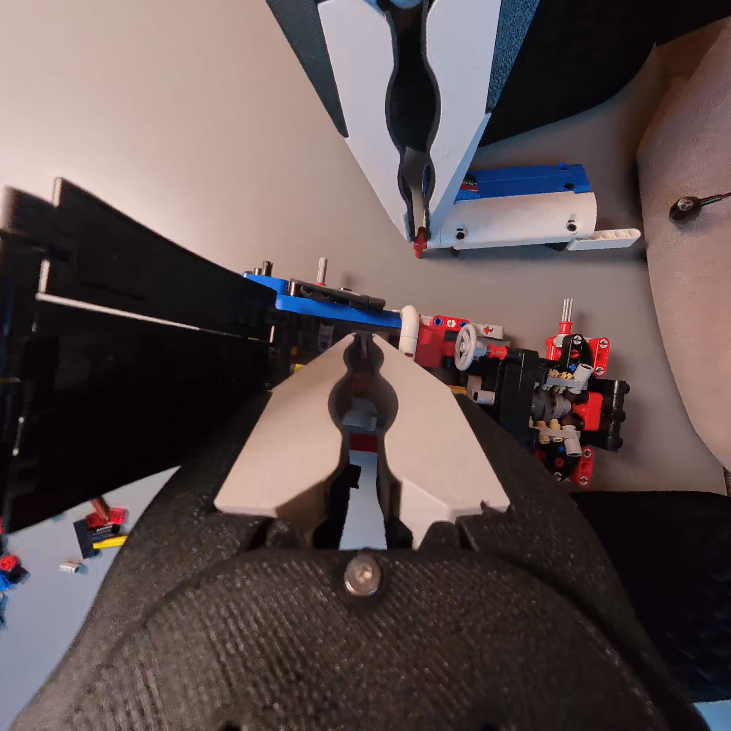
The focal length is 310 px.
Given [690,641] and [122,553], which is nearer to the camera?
[122,553]

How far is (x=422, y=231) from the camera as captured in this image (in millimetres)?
181

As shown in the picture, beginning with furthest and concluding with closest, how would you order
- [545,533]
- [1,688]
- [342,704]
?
[1,688] > [545,533] > [342,704]

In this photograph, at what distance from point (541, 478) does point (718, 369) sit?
22.1 centimetres

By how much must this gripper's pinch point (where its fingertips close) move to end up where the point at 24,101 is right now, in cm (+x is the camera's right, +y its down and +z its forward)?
(-21.0, -14.8, 3.6)

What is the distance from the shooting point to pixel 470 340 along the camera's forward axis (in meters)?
0.15

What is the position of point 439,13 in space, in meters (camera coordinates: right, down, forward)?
(0.026, -0.123, 0.107)

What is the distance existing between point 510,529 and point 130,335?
3.84 inches

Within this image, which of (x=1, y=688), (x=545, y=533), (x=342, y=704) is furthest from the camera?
(x=1, y=688)

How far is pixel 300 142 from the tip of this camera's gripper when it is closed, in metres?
0.14

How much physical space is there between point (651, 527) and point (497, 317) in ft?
0.53

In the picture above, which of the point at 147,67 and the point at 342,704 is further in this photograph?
the point at 147,67

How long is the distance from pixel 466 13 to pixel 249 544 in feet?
0.57

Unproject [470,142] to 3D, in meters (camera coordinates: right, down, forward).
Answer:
(0.047, -0.099, 0.136)

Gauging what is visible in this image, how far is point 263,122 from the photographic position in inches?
7.75

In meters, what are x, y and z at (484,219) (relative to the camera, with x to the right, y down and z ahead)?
(0.072, -0.088, 0.186)

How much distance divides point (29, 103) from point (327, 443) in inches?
11.40

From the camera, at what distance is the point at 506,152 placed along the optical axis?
8.08 inches

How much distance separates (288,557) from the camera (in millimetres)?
52

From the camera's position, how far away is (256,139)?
0.20 meters

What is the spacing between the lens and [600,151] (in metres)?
0.21

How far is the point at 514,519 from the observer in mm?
63

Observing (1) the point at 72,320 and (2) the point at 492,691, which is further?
(1) the point at 72,320

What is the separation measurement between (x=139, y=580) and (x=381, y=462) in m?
0.05

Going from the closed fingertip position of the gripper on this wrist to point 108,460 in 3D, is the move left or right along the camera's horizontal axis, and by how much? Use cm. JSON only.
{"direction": "left", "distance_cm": 6.3}

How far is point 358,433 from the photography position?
15.1cm

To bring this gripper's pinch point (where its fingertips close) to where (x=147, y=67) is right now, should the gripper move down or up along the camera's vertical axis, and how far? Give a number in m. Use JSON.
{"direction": "up", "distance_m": 0.172}
